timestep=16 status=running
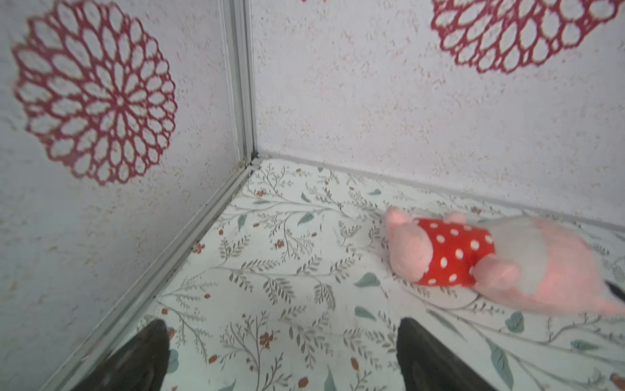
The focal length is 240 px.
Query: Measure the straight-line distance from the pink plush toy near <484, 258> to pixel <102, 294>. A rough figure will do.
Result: roughly 408 mm
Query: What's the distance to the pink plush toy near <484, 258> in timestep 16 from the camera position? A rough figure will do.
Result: roughly 247 mm
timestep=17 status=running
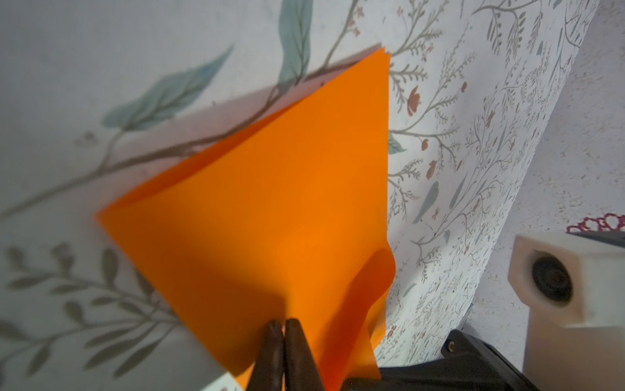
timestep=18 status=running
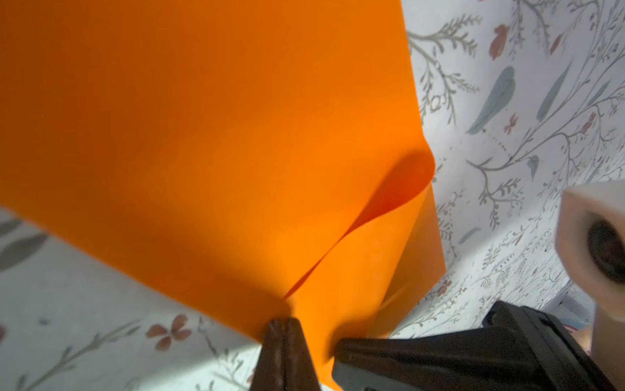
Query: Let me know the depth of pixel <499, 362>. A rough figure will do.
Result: roughly 108 mm
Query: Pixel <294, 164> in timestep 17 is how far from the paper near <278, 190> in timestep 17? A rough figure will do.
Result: roughly 9 mm
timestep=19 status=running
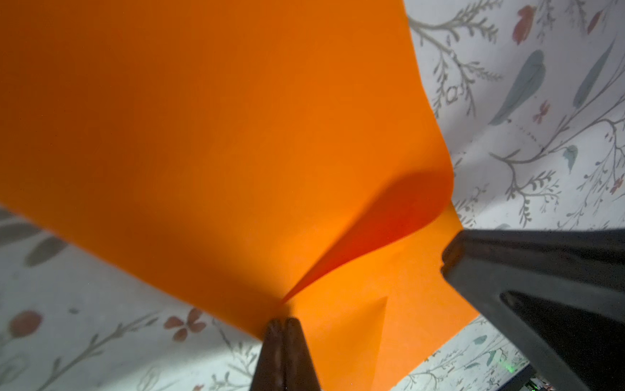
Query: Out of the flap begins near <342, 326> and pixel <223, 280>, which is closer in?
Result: pixel <223, 280>
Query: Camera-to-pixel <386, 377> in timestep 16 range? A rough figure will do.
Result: roughly 222 mm
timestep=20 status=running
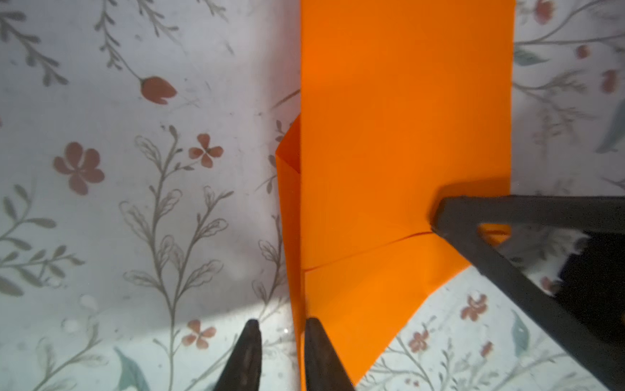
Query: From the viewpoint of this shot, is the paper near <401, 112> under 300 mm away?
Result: yes
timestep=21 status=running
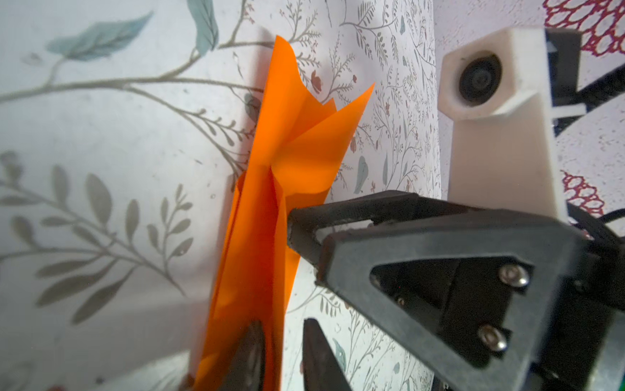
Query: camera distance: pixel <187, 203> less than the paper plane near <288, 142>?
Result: yes
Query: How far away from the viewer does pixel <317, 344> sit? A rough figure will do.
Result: roughly 78 mm
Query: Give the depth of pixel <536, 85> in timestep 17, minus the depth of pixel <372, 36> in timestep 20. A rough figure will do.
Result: 191 mm
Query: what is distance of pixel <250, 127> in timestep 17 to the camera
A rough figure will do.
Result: roughly 61 mm
